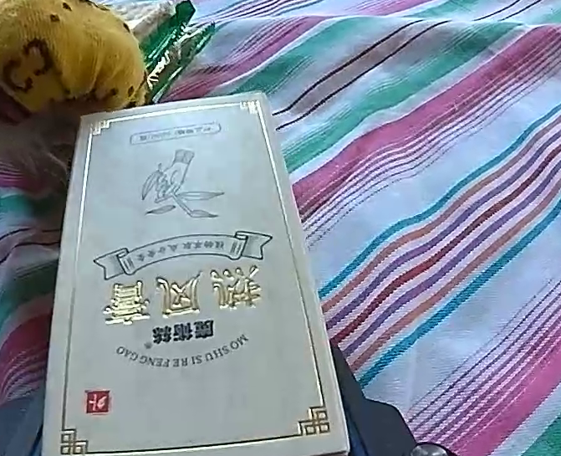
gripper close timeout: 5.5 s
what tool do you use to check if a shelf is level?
a spirit level

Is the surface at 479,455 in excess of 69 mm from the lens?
yes

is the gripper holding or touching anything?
It looks to be at the pale printed box, though the box hides most of the contact.

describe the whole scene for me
A pale box with gold and dark printing lies upside down to the camera, in front of a striped cloth in white, pink, green, blue and purple. Behind it at the upper left is a yellow fabric-like item with dark markings, next to something green and shiny. Dark parts, probably the gripper, show at the bottom edge.

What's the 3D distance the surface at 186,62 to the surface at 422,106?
107 mm

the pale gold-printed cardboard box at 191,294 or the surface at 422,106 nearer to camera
the pale gold-printed cardboard box at 191,294

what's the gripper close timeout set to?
It's set to 5.5 s.

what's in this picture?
A pale box with gold Chinese lettering in front of a colorful striped cloth, with a yellow dark-marked item behind it.

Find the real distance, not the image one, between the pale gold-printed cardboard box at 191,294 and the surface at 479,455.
86 mm

